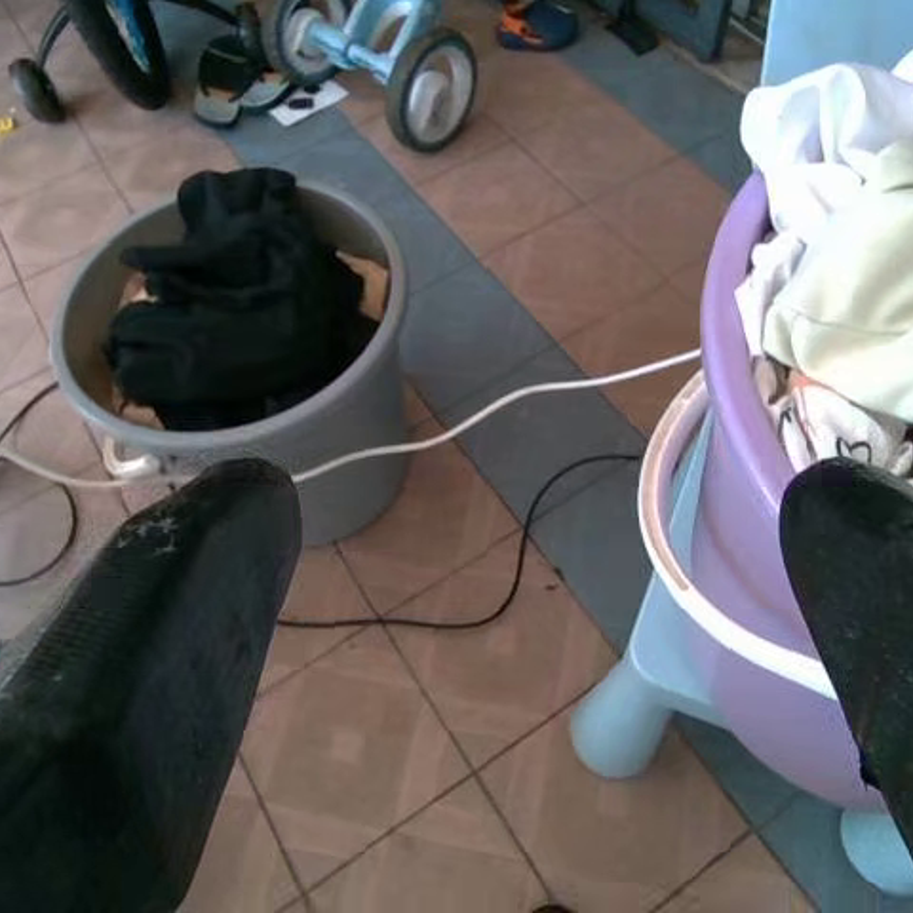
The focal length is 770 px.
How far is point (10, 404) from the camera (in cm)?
102.0
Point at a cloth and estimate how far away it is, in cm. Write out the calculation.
Pixel: (252, 322)
Edges: (114, 377), (318, 240)
Span in the image = √((318 - 114)² + (377 - 240)²) = 246 px
Real span ≈ 20.9 cm
Depth = focal length × real span / span in the image = 770 × 20.9 / 246 = 65.4 cm
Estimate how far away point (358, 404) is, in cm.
69.9
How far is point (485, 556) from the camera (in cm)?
90.2
